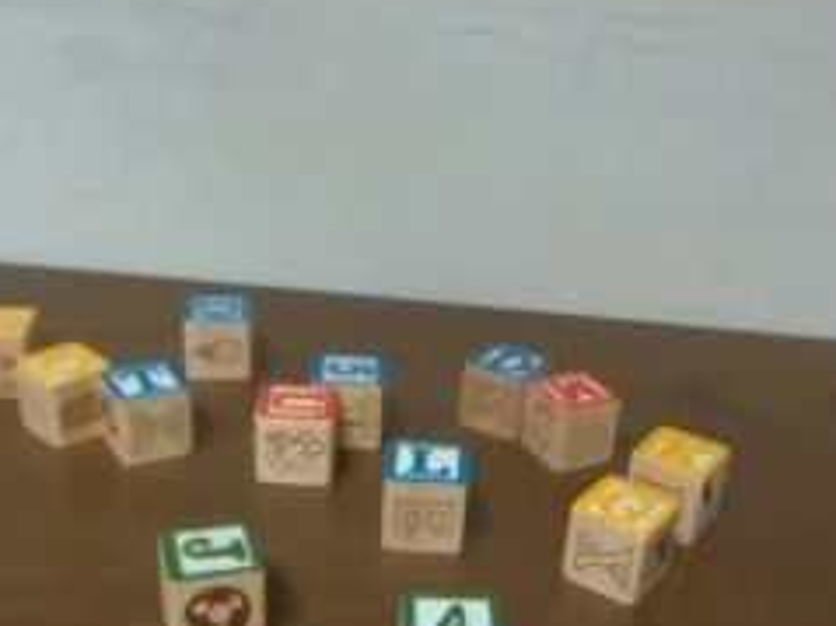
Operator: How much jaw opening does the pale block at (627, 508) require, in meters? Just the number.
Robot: 0.037
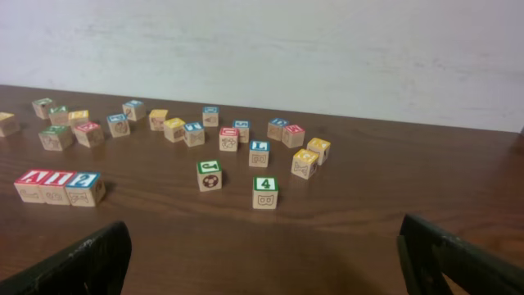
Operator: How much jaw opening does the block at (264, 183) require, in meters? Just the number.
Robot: 0.031
